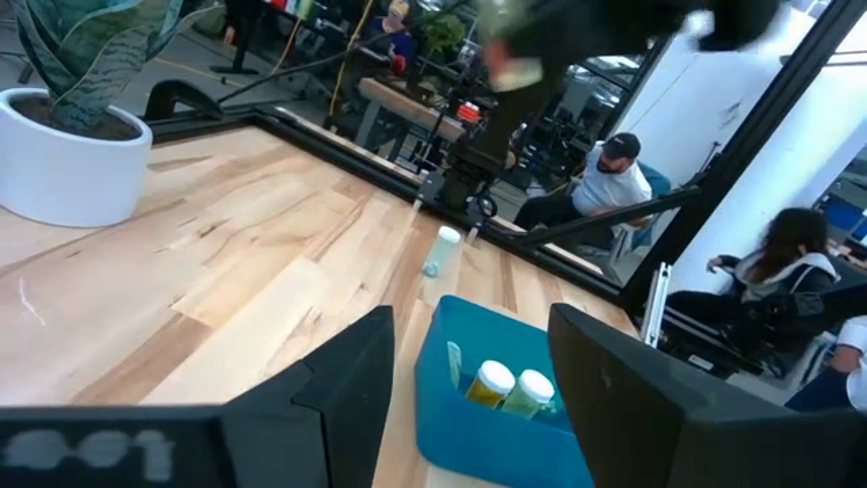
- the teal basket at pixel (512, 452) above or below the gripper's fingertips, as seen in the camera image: below
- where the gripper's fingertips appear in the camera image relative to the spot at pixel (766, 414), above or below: above
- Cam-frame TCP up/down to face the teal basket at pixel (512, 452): down
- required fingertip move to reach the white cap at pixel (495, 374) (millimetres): 32 to the right, then 140 down, then 173 forward
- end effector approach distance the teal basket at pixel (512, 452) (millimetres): 143
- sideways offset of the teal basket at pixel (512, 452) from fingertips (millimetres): 42 to the right
